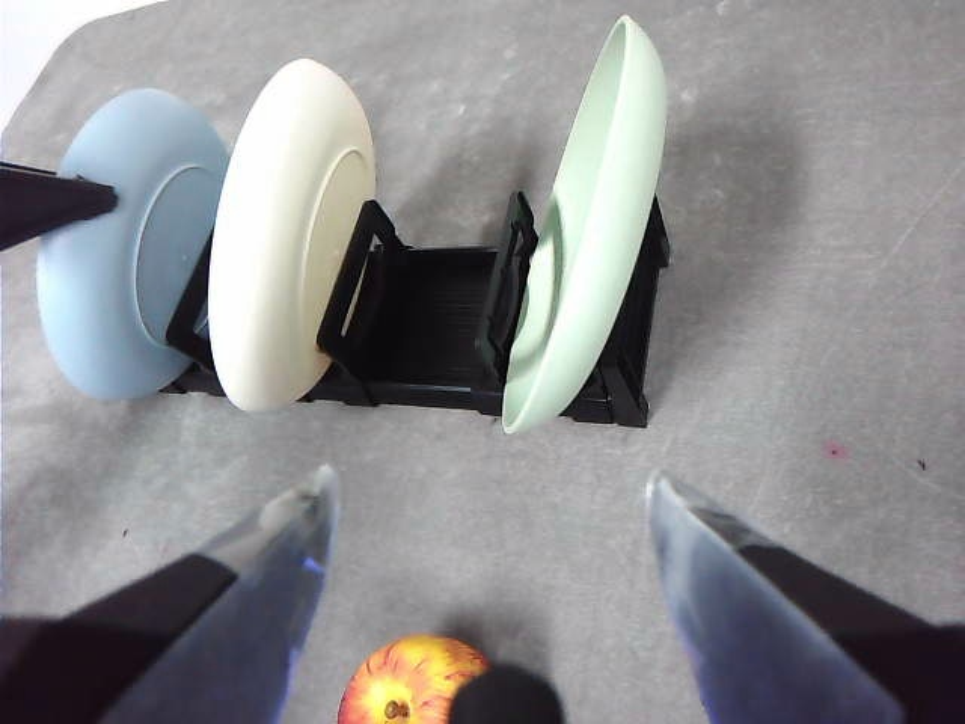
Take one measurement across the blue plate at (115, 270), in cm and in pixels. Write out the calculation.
Real size ~ 18.3 cm
Edge pixels: (97, 397), (155, 90)
Apparent size = sqrt((155 - 97)**2 + (397 - 90)**2) = 312 px
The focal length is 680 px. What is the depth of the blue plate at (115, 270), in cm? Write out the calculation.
Depth = focal length * real size / apparent size = 680 * 18.3 / 312 = 39.9 cm
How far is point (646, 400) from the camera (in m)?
0.376
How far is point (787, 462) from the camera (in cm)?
34.0
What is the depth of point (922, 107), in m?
0.403
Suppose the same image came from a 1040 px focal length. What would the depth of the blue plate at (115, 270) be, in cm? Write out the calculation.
Depth = focal length * real size / apparent size = 1040 * 18.3 / 312 = 61.0 cm
